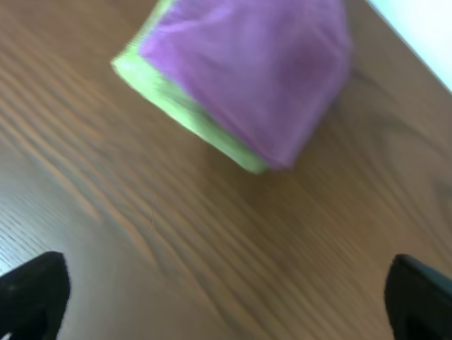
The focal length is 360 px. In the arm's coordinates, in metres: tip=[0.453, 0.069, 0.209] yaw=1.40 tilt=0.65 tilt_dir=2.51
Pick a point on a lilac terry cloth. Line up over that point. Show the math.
Lilac terry cloth: pixel (248, 44)
Where the gripper would land: (139, 213)
Error right in the image ≈ 0.072 m
Error up in the image ≈ 0.134 m
Image right, in the arm's axes = (cos(yaw), sin(yaw)) = (cos(1.40), sin(1.40)) = (0.170, 0.985)
Image up, in the arm's axes = (-sin(yaw), cos(yaw)) = (-0.985, 0.170)
Move = error right × image right + error up × image up = 0.072 × (0.170, 0.985) + 0.134 × (-0.985, 0.170) = (-0.120, 0.094) m
Target = tip + move = (0.453, 0.069) + (-0.120, 0.094) = (0.333, 0.163) m
Length of the move = √((-0.120)² + 0.094²) = 0.152 m
Lined up to begin with (within 0.02 m)? 0.152 ≥ 0.02, so no
